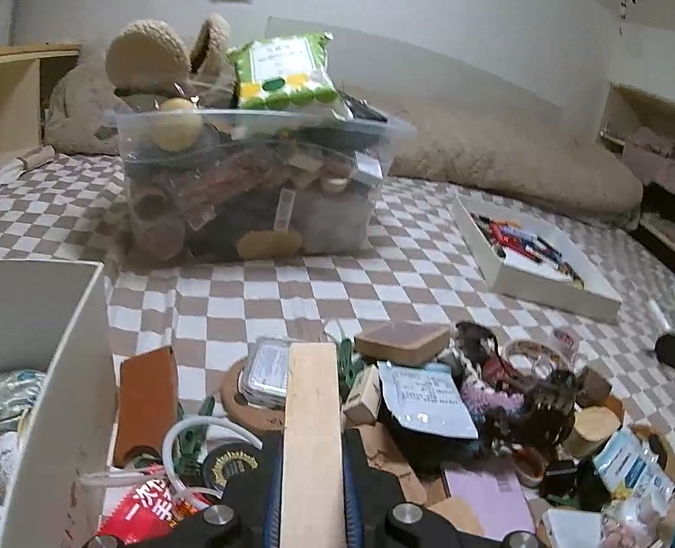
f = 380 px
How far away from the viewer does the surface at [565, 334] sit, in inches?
17.0 in
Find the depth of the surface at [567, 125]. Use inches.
52.0 in
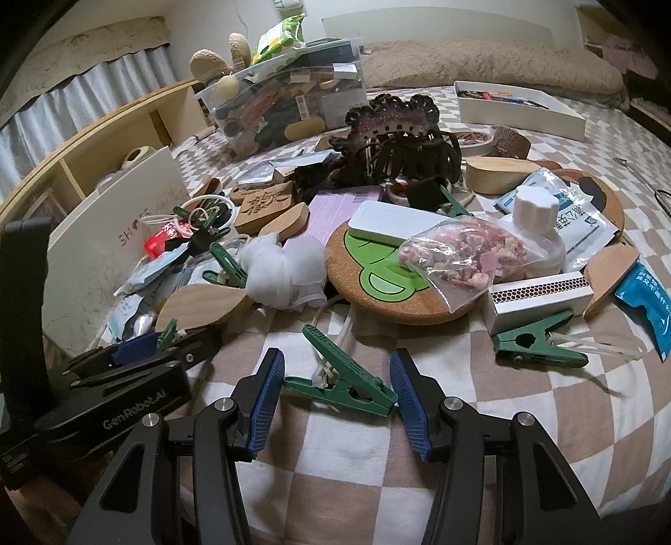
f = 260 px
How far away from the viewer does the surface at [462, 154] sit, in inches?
9.3 in
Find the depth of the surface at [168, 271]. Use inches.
8.2 in
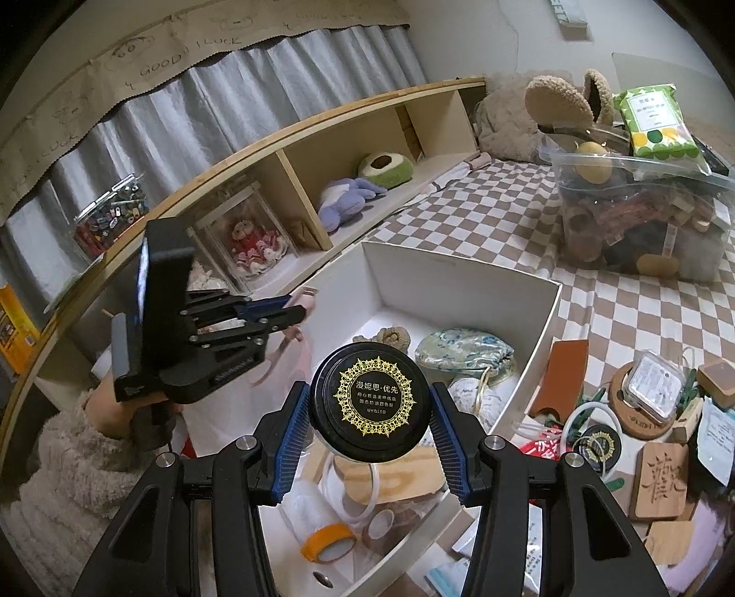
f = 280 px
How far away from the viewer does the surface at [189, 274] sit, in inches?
5.4 in
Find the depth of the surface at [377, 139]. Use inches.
34.5 in
